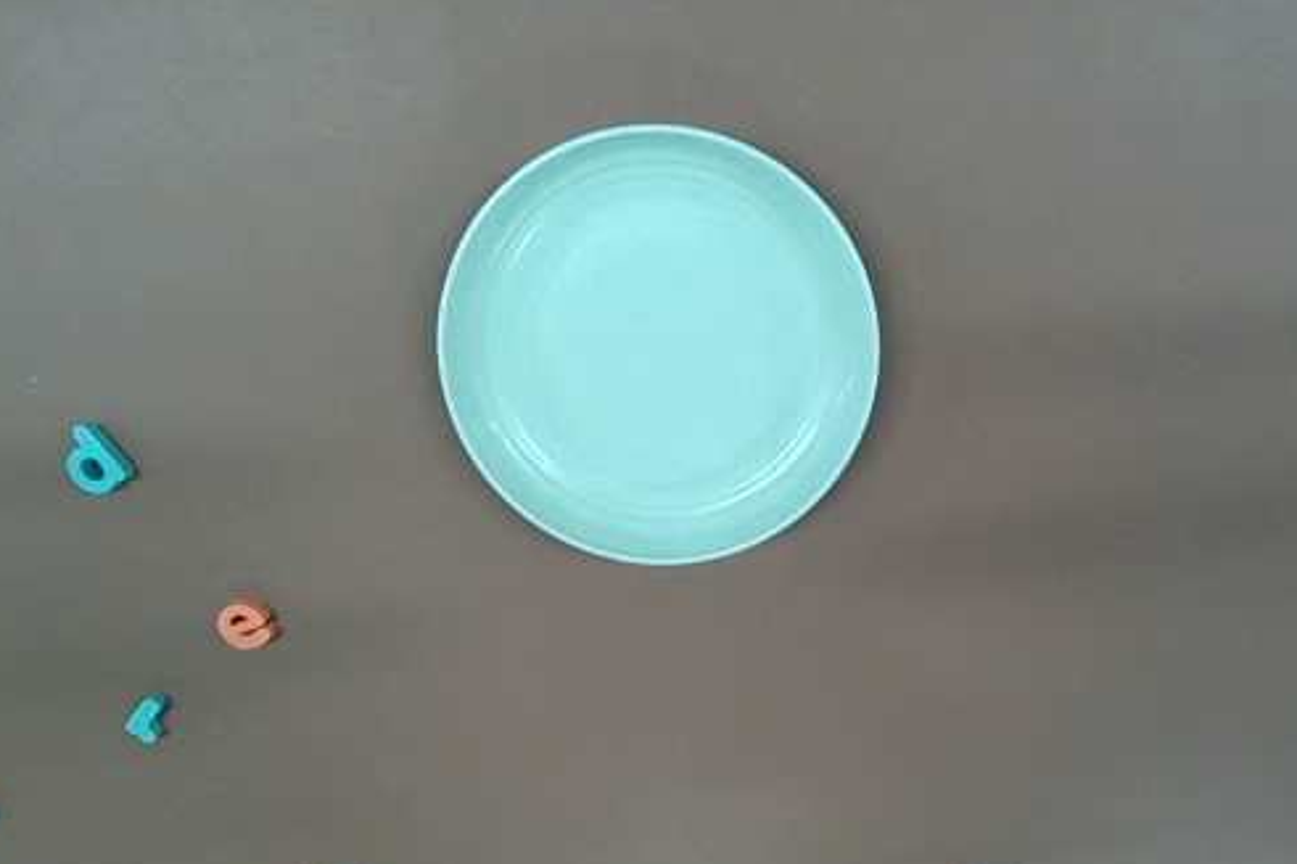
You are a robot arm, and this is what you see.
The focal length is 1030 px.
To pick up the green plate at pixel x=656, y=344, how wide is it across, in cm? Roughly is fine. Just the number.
20
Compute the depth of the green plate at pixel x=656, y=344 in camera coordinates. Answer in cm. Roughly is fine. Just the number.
48
